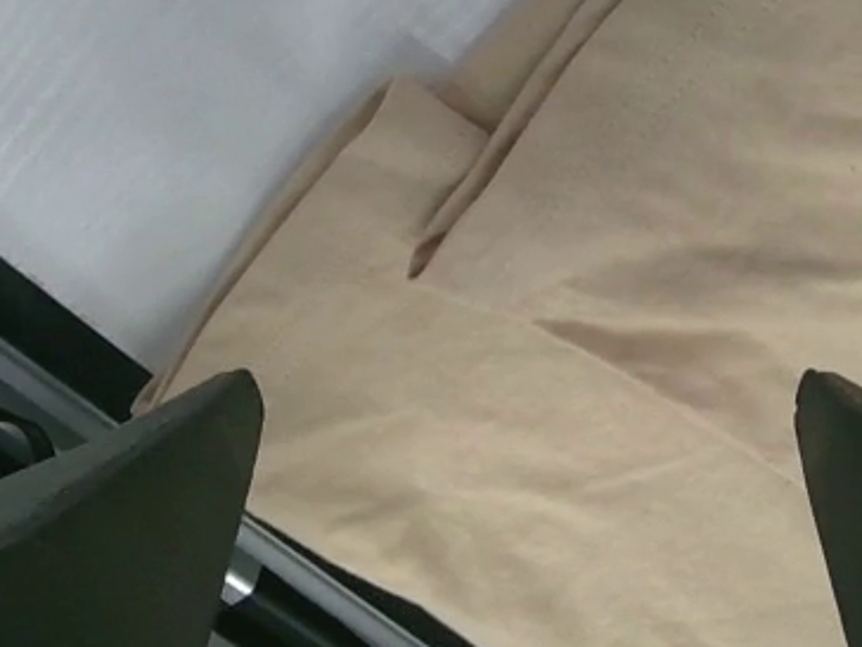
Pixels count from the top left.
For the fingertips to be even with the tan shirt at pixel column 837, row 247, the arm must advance 5.2 centimetres.
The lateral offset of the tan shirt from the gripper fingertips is 7.0 centimetres right.
